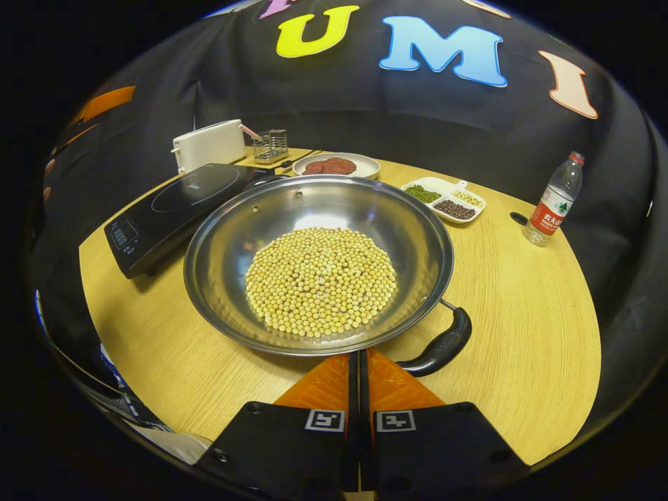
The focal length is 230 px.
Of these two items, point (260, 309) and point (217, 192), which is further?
point (217, 192)

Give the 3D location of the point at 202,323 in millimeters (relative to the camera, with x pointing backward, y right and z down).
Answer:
(-209, -152, 90)

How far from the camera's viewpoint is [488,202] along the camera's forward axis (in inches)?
17.16

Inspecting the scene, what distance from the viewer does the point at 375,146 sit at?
2.009ft

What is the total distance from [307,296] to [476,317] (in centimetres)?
19.1

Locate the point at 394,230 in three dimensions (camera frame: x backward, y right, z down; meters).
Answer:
(-0.260, 0.072, -0.027)

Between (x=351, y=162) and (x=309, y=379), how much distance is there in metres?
0.546

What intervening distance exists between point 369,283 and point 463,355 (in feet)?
0.435

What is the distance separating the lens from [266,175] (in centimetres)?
40.6

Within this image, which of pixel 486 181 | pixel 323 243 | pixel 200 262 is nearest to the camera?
pixel 200 262

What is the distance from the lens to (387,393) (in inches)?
3.32

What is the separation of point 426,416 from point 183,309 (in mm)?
274

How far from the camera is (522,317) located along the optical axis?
19.2 centimetres

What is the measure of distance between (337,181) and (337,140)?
47.6 centimetres

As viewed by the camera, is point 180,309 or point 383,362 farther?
point 180,309

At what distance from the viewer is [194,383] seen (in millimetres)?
151

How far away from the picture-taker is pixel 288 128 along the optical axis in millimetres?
704

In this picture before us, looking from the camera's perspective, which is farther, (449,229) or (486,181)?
(486,181)

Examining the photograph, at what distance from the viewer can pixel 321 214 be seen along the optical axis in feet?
0.990

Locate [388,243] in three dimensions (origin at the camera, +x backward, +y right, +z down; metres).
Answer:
(-0.262, 0.065, -0.009)

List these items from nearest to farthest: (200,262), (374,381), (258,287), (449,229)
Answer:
(374,381)
(200,262)
(258,287)
(449,229)

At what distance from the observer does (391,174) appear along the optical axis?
1.759 feet

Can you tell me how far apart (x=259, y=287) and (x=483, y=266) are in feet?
0.977
